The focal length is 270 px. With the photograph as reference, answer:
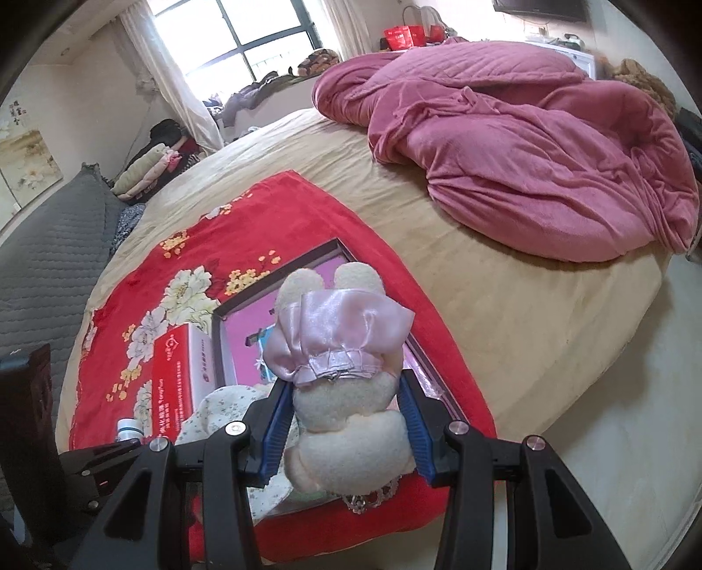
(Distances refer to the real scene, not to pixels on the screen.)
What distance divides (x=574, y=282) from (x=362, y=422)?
348mm

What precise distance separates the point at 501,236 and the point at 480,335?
0.15 meters

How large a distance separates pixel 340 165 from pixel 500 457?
71.8 cm

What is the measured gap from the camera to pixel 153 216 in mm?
1034

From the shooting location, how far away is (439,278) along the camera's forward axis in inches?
12.95

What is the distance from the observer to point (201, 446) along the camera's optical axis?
69 millimetres

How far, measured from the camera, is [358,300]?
0.11 m

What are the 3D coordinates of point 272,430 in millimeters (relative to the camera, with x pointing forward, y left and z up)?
(80, 25, -41)

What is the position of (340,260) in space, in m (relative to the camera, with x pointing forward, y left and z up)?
(0.389, 0.012, 0.067)

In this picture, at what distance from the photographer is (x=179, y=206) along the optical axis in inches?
36.75

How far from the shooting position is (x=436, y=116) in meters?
0.36

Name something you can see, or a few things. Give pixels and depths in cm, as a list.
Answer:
- cream plush rabbit (342, 433): 9.1 cm
- red floral blanket (281, 211): 55.3 cm

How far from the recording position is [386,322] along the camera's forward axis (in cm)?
10.8

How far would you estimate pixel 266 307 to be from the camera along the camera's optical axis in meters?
0.38

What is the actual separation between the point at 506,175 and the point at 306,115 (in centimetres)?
139.9

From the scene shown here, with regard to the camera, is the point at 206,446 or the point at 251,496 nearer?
the point at 206,446

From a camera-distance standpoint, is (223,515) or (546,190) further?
(546,190)

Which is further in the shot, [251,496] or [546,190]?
[546,190]
